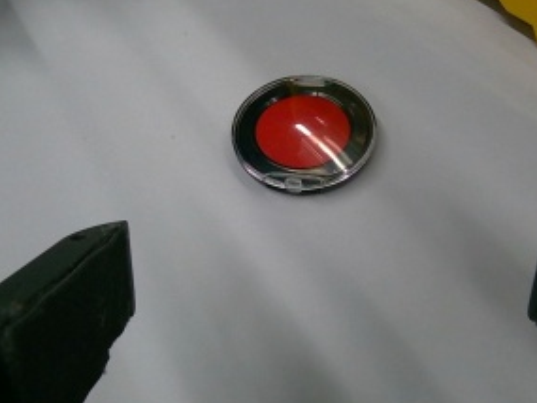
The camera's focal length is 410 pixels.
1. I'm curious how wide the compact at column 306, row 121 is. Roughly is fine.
6 cm
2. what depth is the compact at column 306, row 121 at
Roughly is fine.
18 cm
